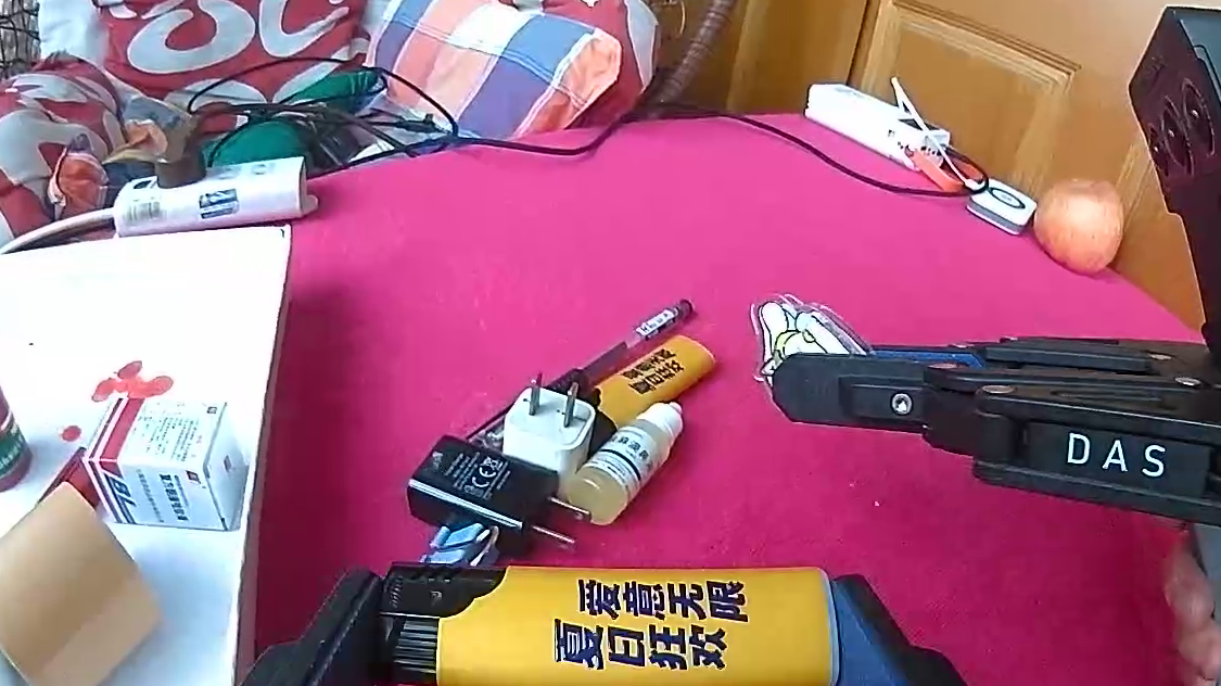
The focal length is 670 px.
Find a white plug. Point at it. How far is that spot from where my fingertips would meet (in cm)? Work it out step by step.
Where the fingertips would meet: at (600, 592), depth ≈ 13.1 cm
White plug: at (547, 429), depth ≈ 22.3 cm
Forward = object depth − fingertip depth = 22.3 − 13.1 = 9.2 cm
Right of the fingertips ≈ -1.8 cm
Down from the fingertips ≈ -3.1 cm
Straight-line distance = √(forward² + right² + down²) = √(9.2² + (-1.8)² + (-3.1)²) = 9.9 cm
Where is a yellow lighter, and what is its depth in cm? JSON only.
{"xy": [542, 635], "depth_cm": 10.4}
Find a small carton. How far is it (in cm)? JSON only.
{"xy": [162, 458], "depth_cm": 17.8}
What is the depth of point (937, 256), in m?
0.440
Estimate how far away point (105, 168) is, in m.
0.379
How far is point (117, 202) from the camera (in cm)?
31.1
